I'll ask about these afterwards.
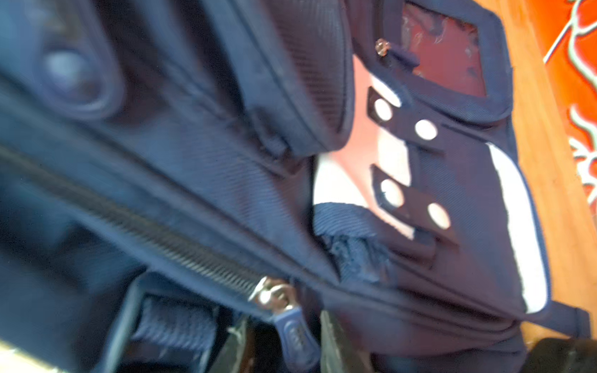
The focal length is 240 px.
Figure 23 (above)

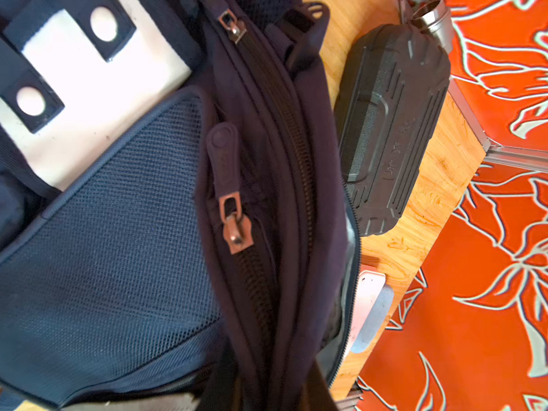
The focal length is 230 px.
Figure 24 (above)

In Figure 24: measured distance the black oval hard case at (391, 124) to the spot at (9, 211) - 35.7 cm.
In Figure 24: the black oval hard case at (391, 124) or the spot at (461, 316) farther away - The spot at (461, 316).
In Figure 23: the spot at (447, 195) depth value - 16.1 cm.
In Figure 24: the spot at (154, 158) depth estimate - 11.8 cm.
